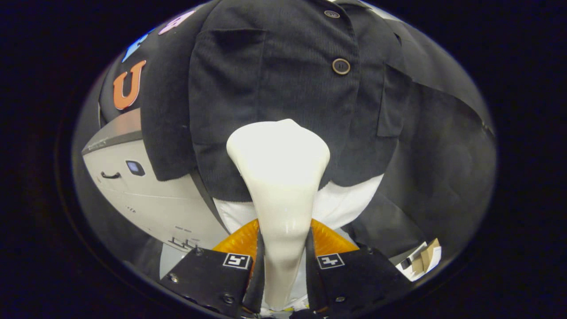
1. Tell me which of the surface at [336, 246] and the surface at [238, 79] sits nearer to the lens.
The surface at [336, 246].
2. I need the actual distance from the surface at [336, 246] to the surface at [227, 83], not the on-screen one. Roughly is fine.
188mm.
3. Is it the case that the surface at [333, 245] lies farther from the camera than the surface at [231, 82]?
No.
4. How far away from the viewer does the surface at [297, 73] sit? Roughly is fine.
115mm.
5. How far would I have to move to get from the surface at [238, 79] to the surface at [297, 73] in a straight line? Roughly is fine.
58mm.
